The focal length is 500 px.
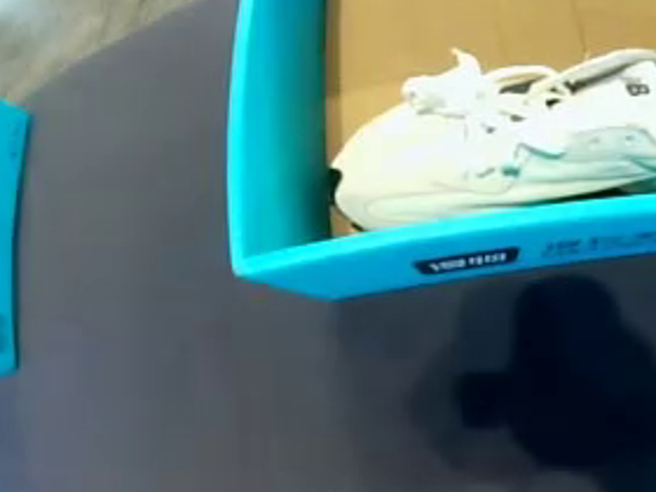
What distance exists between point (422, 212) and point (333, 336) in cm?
12.4

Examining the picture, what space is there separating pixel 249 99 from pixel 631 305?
0.280m

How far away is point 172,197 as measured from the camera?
43.1 centimetres

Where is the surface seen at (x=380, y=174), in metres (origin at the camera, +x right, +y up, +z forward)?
(0.030, 0.042, 0.292)

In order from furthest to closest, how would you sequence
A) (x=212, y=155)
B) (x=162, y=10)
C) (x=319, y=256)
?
(x=162, y=10) > (x=212, y=155) > (x=319, y=256)

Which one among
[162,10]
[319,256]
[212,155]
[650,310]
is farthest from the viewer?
[162,10]

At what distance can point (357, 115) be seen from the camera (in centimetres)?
37.7

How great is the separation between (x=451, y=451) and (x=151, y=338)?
27.1 cm

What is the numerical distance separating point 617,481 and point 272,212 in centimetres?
28.9

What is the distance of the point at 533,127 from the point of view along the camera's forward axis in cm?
23.5

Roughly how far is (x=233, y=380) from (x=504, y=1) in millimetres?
372

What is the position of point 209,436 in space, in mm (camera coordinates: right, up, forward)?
(-106, -146, 380)

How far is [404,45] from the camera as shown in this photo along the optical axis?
37.8 centimetres

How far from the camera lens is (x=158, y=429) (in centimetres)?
39.9

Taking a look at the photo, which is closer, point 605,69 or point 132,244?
point 605,69

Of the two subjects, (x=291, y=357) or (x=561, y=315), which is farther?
(x=291, y=357)

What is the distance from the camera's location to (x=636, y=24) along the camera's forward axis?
1.059 ft

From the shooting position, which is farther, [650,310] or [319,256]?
[650,310]

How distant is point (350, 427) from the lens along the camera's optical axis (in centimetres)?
34.1

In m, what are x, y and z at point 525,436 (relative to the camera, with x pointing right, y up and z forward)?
(0.131, -0.131, 0.298)

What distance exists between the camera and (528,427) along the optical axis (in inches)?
11.75

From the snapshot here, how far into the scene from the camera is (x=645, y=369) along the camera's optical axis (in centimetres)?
27.8

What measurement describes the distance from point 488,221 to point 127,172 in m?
0.380
